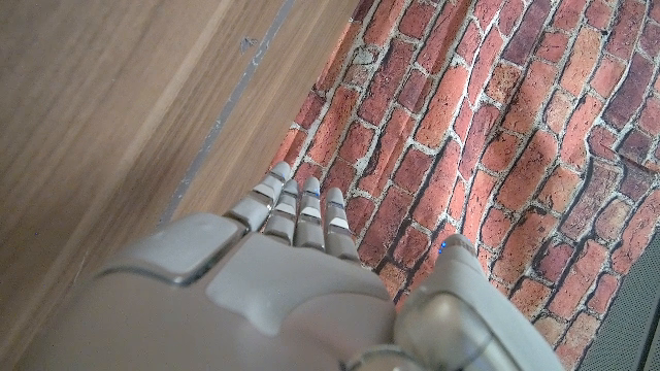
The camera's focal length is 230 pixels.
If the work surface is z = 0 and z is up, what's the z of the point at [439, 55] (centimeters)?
About 22.0 cm
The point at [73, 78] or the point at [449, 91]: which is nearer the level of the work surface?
The point at [73, 78]
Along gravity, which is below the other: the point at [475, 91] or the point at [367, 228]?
The point at [367, 228]
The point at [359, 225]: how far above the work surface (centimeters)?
About 24.0 cm
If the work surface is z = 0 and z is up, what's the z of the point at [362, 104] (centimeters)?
About 11.8 cm
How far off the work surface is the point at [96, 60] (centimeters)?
About 0.0 cm
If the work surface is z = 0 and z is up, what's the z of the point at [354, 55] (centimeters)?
About 5.0 cm
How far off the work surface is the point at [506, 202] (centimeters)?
About 53.1 cm
